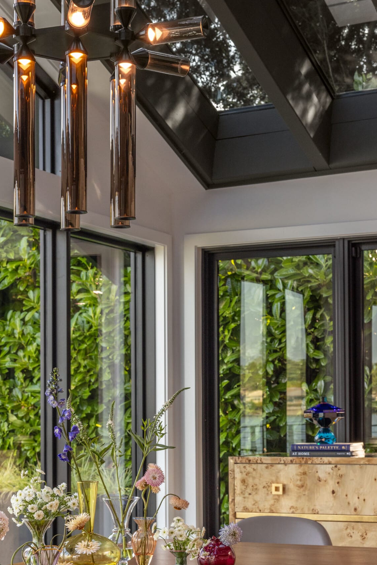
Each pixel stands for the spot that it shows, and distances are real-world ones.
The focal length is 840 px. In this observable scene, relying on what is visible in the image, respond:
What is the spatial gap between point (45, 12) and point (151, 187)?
4.69 ft

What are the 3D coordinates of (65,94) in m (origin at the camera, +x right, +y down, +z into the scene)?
(-0.30, -0.46, 2.06)

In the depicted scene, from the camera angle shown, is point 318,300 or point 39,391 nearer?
point 39,391

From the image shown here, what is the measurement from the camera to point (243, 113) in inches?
200

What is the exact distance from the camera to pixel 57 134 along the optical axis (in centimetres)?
442

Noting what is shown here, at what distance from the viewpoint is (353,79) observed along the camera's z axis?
4.64 m

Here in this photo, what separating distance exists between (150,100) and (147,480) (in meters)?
2.58

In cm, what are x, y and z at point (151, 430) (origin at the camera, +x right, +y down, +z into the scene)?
(-11, 46, 258)

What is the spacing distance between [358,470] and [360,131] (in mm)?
1850

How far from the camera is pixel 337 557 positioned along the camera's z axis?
278cm

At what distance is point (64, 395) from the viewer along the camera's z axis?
4.21 metres

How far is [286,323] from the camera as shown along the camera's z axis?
16.9ft

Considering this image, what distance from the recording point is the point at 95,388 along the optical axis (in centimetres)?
472

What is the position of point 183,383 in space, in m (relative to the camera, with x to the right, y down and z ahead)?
(-0.03, 0.64, 5.30)

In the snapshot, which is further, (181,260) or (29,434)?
(181,260)

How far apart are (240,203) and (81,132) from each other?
10.5 ft

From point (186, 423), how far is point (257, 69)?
7.28ft

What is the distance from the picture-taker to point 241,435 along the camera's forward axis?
5220 mm

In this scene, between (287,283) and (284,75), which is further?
(287,283)

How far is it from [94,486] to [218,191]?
10.4ft

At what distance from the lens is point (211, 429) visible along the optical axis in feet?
17.3
